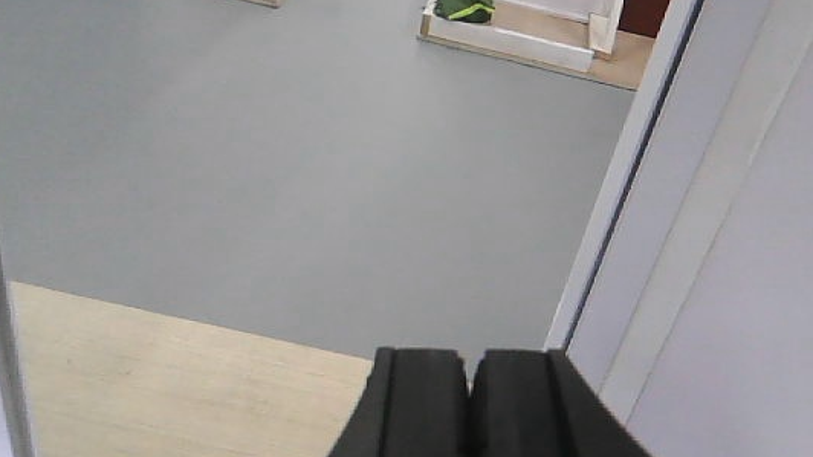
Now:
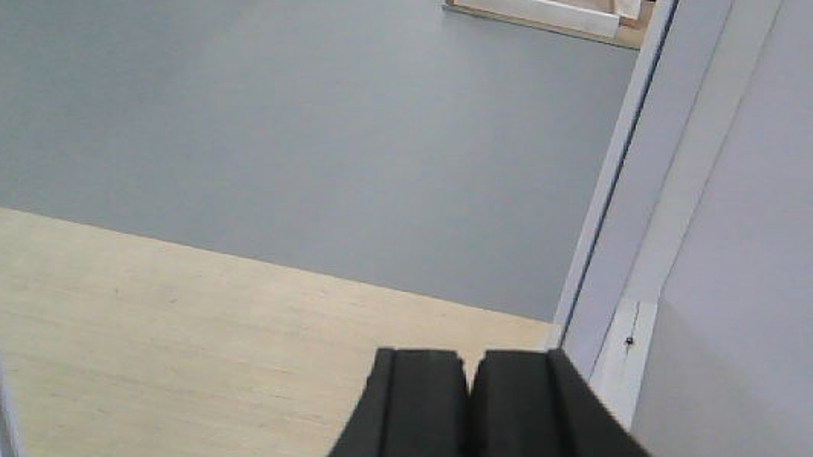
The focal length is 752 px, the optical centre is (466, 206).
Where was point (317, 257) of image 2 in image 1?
[278, 320]
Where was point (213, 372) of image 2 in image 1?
[166, 453]
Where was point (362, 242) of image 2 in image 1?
[326, 302]
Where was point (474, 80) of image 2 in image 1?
[446, 119]
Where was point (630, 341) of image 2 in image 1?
out of view
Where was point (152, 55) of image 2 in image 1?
[116, 92]
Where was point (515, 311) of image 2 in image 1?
hidden
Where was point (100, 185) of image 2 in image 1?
[56, 241]
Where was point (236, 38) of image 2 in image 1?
[204, 73]
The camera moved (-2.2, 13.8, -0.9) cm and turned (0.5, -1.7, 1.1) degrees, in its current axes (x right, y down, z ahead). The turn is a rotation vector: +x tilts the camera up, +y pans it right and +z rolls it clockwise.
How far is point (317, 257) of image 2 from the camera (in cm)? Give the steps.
Match in image 1: (278, 320)
Lens distortion: small
Without the rotation = (278, 320) rotated by (-0.5, 1.7, -1.1) degrees = (304, 329)
Shift in y = 329 - 257 = 72 px
Pixels from centre = 329 - 206 = 123 px
Depth = (focal length * move down - pixels from centre * move ahead) / shift = (752 * 13.8 - 123 * (-0.9)) / 72 = (10377.6 - (-110.7)) / 72 = 10488.3 / 72 = 145.7 cm
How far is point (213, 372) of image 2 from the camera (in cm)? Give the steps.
Match in image 1: (166, 453)
Lens distortion: small
Without the rotation = (166, 453) rotated by (-0.5, 1.7, -1.1) degrees = (196, 463)
Shift in y = 463 - 372 = 91 px
Pixels from centre = 463 - 206 = 257 px
Depth = (focal length * move down - pixels from centre * move ahead) / shift = (752 * 13.8 - 257 * (-0.9)) / 91 = (10377.6 - (-231.3)) / 91 = 10608.9 / 91 = 116.6 cm
